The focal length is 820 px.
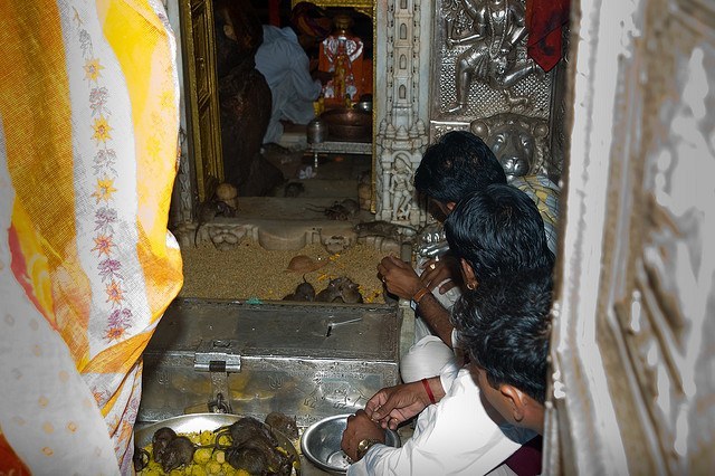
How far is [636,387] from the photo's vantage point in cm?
73

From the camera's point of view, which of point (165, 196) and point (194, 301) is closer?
point (165, 196)

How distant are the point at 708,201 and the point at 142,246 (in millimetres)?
1177

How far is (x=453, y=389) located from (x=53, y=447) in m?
1.45

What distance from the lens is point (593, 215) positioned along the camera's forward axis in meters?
0.84

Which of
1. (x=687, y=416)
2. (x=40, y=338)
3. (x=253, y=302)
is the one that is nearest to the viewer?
(x=687, y=416)

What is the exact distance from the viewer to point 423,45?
5762mm

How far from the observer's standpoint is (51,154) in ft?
4.87

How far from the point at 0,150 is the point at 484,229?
6.66 feet

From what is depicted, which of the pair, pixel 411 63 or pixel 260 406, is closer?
pixel 260 406

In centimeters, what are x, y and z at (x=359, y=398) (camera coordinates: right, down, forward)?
(1, 74, 375)

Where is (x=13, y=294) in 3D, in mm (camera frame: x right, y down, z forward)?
(-569, 93, 1354)

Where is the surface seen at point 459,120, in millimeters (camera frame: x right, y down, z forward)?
(747, -862, 5973)

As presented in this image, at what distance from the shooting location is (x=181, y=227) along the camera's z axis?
6258 millimetres

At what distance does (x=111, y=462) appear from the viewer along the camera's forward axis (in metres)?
1.48

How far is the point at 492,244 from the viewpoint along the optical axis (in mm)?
3096

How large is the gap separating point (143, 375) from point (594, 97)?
3.31 m

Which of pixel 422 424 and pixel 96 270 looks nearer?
pixel 96 270

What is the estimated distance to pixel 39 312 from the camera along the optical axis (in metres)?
1.39

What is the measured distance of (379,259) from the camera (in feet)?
19.4

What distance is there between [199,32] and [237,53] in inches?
73.8

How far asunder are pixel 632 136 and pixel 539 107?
5346mm

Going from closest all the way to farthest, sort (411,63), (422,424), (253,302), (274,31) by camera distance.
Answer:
1. (422,424)
2. (253,302)
3. (411,63)
4. (274,31)
